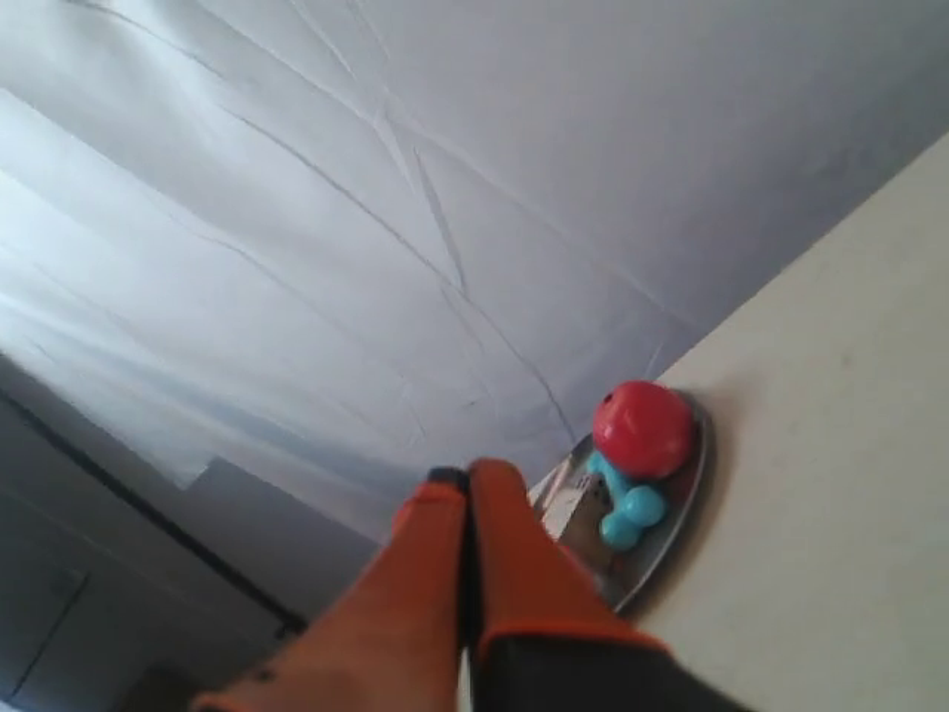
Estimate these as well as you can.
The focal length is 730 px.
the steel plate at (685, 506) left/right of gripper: right
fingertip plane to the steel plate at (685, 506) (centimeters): 34
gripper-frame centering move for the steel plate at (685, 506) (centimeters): right 16, then down 23
